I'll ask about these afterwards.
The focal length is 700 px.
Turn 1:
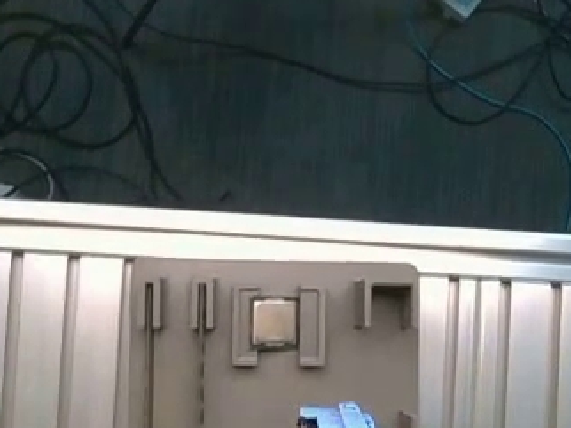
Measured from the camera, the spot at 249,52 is 1418 mm away.
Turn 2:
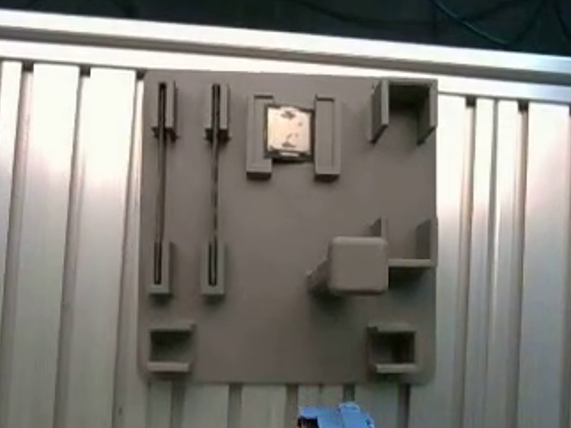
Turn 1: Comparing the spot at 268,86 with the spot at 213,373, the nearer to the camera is the spot at 213,373.
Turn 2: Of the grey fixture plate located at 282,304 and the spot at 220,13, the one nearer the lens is the grey fixture plate located at 282,304.
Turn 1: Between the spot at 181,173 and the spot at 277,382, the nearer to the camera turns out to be the spot at 277,382.
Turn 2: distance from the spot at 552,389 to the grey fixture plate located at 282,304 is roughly 207 mm
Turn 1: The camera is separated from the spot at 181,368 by 491 mm.
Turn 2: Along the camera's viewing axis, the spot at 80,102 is 516 mm out.
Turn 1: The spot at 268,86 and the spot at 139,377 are 992 mm apart.
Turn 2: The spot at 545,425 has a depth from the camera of 487 mm.
